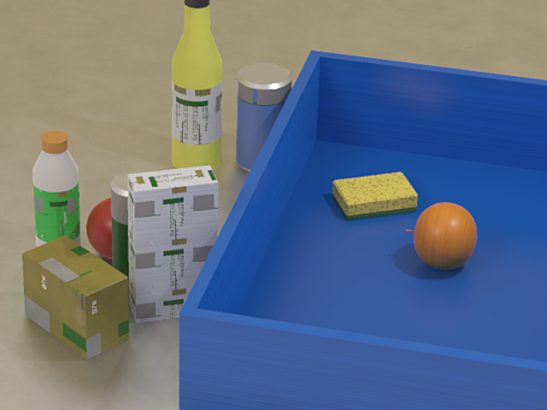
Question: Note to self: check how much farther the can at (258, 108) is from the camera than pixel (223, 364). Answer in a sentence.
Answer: The can at (258, 108) is 0.41 m farther back.

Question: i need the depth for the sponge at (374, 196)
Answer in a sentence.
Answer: Its depth is about 2.25 m.

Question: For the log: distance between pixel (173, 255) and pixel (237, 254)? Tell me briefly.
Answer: Looks like 0.07 m.

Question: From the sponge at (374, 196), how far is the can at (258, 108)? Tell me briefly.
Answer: Estimated: 0.18 m.

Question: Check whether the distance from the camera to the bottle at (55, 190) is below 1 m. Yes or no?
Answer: No.

